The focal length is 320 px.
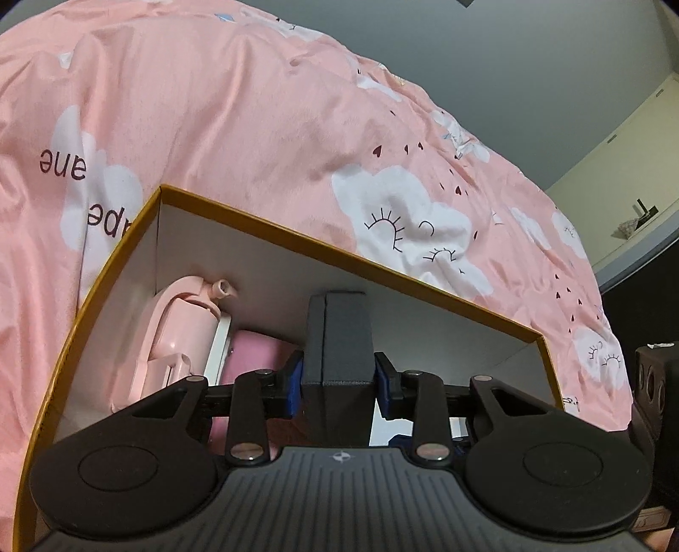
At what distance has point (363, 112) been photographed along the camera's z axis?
32.7cm

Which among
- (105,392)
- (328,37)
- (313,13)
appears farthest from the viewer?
(313,13)

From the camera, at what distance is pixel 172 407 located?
0.264 feet

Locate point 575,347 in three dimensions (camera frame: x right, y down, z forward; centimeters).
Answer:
(45.3, 12.3, 48.2)

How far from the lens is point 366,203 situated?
33.0 centimetres

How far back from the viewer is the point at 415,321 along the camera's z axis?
0.206 metres

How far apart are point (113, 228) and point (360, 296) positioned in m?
0.175

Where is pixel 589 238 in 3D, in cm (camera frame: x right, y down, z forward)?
(172.9, -31.2, 169.6)

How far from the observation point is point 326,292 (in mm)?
186

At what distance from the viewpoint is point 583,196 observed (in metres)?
1.776

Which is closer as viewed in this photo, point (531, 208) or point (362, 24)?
point (531, 208)

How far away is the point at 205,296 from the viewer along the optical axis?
17.8 cm

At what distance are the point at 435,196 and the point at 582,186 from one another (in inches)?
90.45

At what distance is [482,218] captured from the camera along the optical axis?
43.7cm

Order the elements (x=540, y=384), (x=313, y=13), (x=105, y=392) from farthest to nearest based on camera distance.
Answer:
1. (x=313, y=13)
2. (x=540, y=384)
3. (x=105, y=392)

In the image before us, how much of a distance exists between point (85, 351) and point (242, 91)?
0.261 metres

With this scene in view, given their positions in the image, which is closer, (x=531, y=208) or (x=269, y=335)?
(x=269, y=335)

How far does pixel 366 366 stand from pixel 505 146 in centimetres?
231.3

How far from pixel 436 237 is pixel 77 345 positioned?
14.03 inches

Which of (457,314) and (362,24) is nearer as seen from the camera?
(457,314)

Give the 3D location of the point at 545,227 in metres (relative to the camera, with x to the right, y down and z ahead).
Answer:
(0.580, -0.159, 0.759)

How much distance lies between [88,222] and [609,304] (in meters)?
2.342

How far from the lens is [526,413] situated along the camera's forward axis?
7.4cm
